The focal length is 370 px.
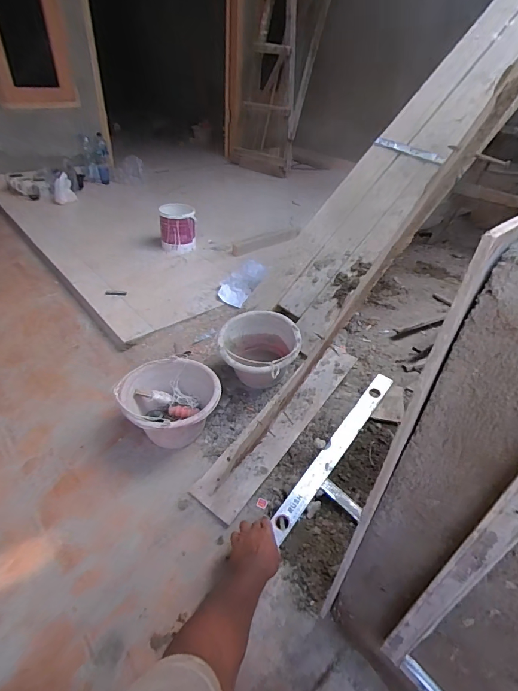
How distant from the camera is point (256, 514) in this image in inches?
34.84

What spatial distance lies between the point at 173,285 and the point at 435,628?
136.4 cm

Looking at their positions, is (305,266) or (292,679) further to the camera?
(305,266)

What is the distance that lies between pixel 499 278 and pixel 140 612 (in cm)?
84.1

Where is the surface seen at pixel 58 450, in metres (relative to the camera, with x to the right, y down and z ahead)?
(-0.559, 0.293, 1.029)

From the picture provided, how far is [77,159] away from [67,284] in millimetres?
1362

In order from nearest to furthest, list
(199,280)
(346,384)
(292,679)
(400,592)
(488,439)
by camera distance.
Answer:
(488,439) < (400,592) < (292,679) < (346,384) < (199,280)

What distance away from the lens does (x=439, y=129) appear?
1.320m

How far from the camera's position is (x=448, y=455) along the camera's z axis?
1.246 feet

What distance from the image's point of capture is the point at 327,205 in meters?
1.396

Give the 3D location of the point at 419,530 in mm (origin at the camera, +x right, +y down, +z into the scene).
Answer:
(194, 223, 447)

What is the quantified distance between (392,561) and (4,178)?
2.596 metres

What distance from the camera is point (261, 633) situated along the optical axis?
707mm

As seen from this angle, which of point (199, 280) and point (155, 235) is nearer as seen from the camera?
point (199, 280)

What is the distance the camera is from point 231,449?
1.000 m

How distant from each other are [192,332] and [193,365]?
1.108ft

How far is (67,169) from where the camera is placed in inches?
85.72

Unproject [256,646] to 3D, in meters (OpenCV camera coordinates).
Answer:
(-0.004, 0.562, 0.691)

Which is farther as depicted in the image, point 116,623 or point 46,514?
point 46,514

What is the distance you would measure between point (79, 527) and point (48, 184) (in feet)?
7.131

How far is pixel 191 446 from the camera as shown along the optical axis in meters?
1.035

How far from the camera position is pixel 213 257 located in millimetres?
1963

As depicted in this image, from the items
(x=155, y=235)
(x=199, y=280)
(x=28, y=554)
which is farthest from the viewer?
(x=155, y=235)
